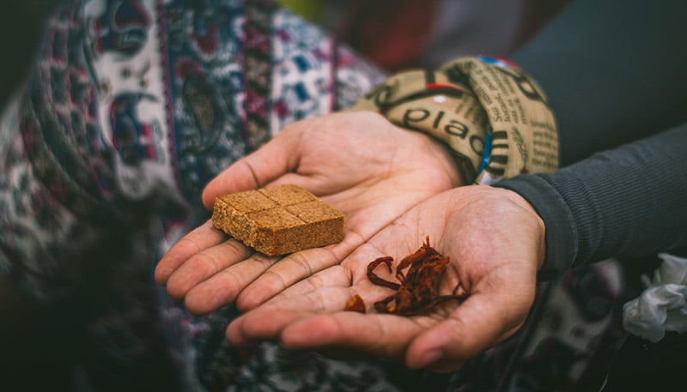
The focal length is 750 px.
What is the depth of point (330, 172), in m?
0.452
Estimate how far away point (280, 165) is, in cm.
45.4
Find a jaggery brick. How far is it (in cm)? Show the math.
Location: (279, 219)
Endpoints: (212, 214), (343, 226)
Span in the image = √((343 - 212)² + (226 - 214)²) = 132 px
Physical span ≈ 7.0 cm
Distance from the camera = focal length · physical span / span in the image = 750 · 7.0 / 132 = 39.8 cm
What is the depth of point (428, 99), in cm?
48.7
